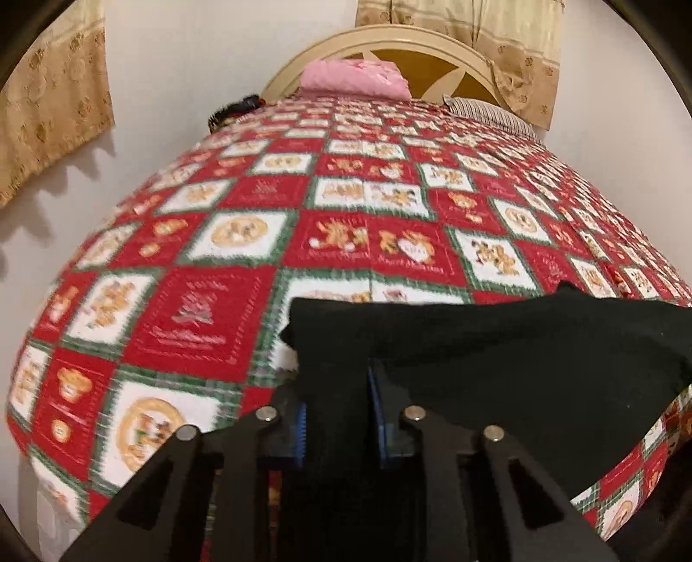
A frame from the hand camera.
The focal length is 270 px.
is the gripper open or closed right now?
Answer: it's partly closed, with black fabric between its fingers.
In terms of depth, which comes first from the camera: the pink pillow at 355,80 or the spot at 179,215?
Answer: The spot at 179,215.
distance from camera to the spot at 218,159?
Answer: ~38.7 centimetres.
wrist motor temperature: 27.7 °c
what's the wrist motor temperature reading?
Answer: the wrist motor is reading 27.7 °c.
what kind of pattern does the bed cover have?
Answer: it has a patchwork of red and white squares with green borders and little cartoon-like figures.
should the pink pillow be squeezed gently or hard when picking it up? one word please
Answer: gently
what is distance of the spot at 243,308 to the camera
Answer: ~17.4 centimetres.
